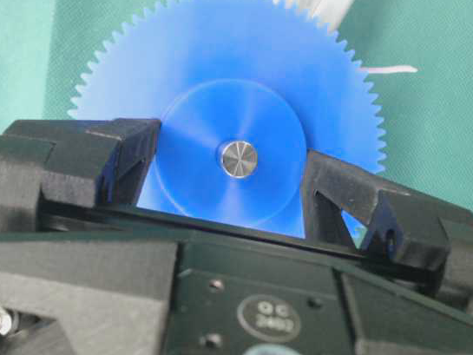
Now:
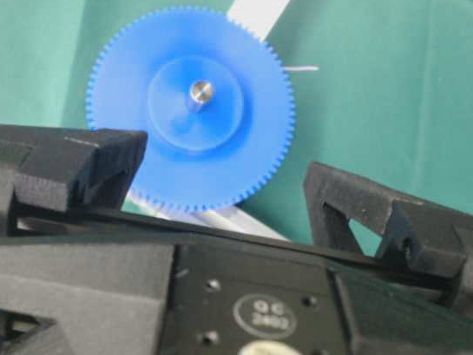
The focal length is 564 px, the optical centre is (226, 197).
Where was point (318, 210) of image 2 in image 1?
moved
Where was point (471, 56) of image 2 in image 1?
out of view
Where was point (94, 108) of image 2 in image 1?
hidden
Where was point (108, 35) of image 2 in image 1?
[92, 22]
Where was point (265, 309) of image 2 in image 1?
moved
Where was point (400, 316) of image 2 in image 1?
on the gripper
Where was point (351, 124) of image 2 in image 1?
[459, 136]
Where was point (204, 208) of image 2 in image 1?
hidden
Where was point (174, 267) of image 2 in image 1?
on the gripper
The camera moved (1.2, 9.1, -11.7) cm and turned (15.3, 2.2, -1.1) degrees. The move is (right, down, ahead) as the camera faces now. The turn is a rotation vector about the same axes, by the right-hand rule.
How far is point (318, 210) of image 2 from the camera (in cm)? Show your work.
In image 1: it moved, so can't triangulate
Estimated depth ~ 17.3 cm
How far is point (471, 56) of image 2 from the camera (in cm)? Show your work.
In image 1: out of view, so can't triangulate
Estimated depth ~ 39.3 cm
